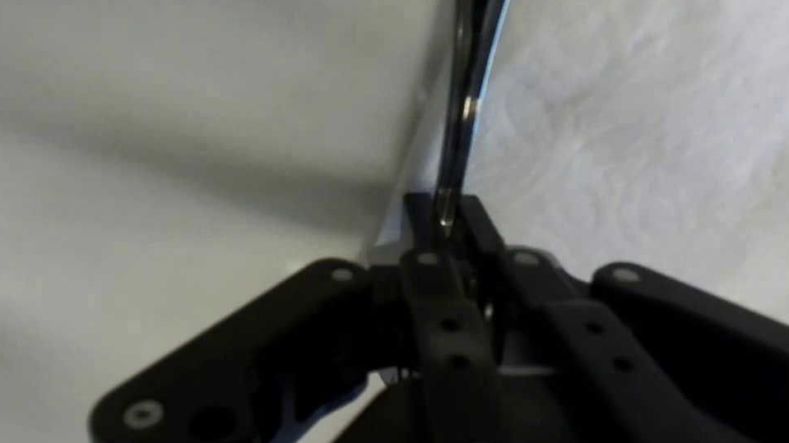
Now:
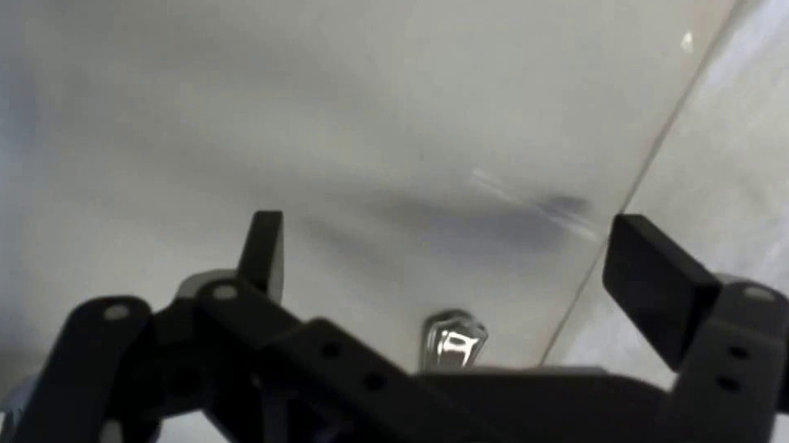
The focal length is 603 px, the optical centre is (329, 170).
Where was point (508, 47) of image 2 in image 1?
out of view
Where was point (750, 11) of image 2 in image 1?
out of view
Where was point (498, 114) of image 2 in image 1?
out of view
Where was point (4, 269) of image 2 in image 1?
out of view
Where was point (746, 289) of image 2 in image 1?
on the gripper
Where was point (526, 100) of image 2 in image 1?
out of view
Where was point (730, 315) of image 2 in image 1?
on the gripper
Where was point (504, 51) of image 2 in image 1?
out of view
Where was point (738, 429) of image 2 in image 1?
on the gripper
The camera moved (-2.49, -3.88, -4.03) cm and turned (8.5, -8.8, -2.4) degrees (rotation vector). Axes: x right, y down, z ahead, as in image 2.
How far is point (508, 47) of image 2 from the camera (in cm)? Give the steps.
In image 1: out of view, so can't triangulate
Depth by eye ≈ 15.3 cm
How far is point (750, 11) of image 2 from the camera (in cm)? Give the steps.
In image 1: out of view, so can't triangulate
Depth by eye ≈ 14.0 cm
